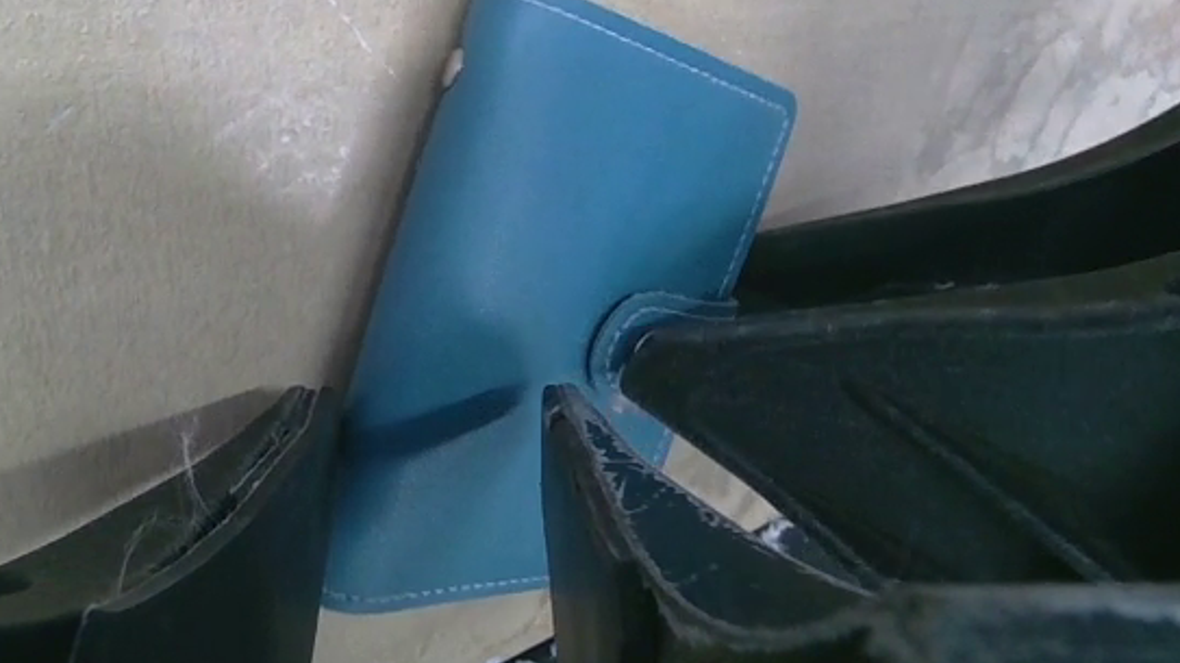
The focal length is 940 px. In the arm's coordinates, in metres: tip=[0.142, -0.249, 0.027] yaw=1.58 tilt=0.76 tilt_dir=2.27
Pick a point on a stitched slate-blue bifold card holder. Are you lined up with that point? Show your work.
Stitched slate-blue bifold card holder: at (603, 151)
Spot straight below the gripper: (433, 403)
Offset right in the picture: about 0.031 m
Offset up in the picture: about 0.037 m
Picture right, in the arm's axes = (cos(yaw), sin(yaw)) = (cos(1.58), sin(1.58)) = (-0.009, 1.000)
Picture up, in the arm's axes = (-sin(yaw), cos(yaw)) = (-1.000, -0.009)
Move = offset right * picture right + offset up * picture up = 0.031 * (-0.009, 1.000) + 0.037 * (-1.000, -0.009) = (-0.037, 0.031) m
Goal = tip + move = (0.142, -0.249) + (-0.037, 0.031) = (0.105, -0.218) m
Length of the move = sqrt((-0.037)^2 + 0.031^2) = 0.048 m
Lined up (within 0.02 m)? 0.048 >= 0.02, so no
